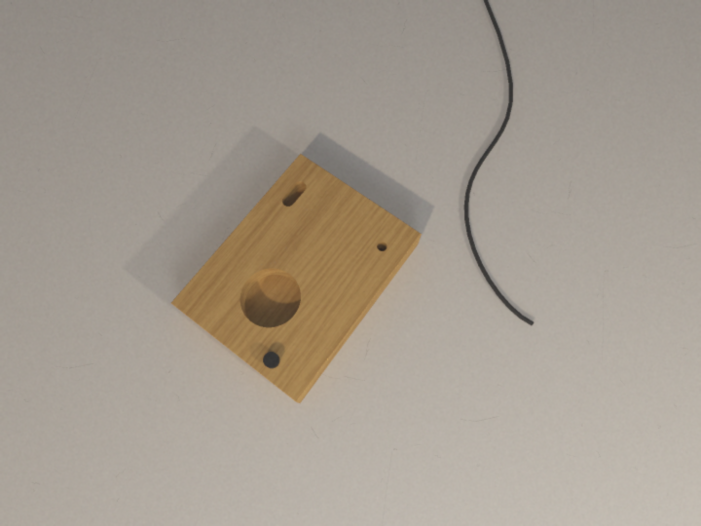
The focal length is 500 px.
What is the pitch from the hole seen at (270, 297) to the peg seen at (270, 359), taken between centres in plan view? 53 mm
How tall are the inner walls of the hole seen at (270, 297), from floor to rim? 19 mm
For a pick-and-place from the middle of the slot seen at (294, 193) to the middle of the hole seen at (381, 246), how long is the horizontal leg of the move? 93 mm
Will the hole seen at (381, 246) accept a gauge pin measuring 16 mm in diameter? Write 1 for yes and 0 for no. 0
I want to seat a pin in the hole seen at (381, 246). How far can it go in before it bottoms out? 17 mm
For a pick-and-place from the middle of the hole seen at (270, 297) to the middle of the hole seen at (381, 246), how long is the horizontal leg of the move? 105 mm
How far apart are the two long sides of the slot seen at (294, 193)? 11 mm
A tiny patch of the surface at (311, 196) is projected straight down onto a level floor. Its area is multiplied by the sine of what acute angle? 90 deg
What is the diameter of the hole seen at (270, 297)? 51 mm
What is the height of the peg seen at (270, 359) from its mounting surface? 7 mm
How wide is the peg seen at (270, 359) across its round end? 13 mm
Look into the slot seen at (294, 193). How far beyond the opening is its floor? 16 mm
